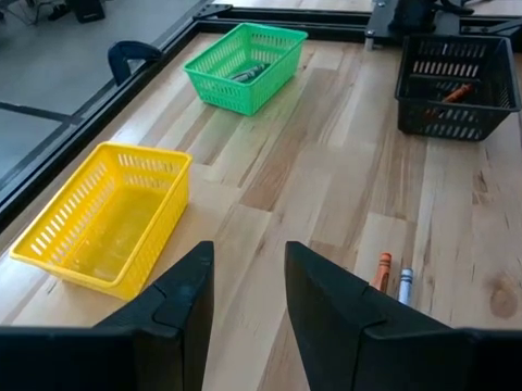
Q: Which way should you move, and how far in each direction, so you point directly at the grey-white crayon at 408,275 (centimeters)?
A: right 14.2 centimeters and down 10.1 centimeters
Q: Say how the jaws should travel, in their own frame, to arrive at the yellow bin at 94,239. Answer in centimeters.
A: left 14.2 centimeters, down 10.9 centimeters and forward 23.0 centimeters
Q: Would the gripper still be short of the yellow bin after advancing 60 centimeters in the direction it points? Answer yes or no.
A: no
